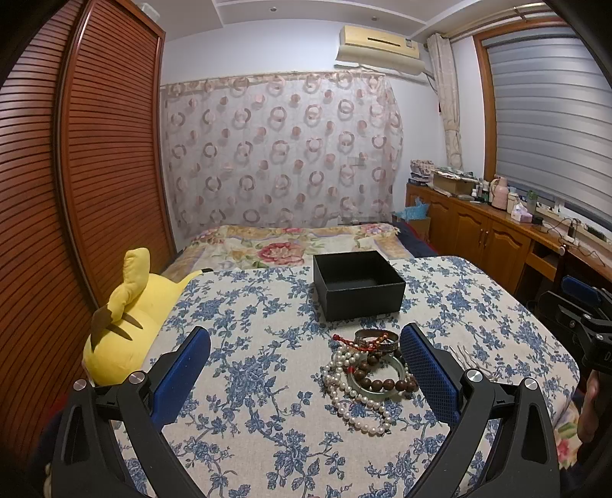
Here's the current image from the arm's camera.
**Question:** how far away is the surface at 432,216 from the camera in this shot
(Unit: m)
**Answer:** ~1.874 m.

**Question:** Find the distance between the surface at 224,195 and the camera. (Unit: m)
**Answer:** ~2.087 m.

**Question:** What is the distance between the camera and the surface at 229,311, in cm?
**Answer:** ~38.1 cm.

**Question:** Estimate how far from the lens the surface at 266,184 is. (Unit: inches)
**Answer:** ~82.6 in.

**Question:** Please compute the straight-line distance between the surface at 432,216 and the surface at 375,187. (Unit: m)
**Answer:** ~0.643 m.

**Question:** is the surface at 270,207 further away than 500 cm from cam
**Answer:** No.

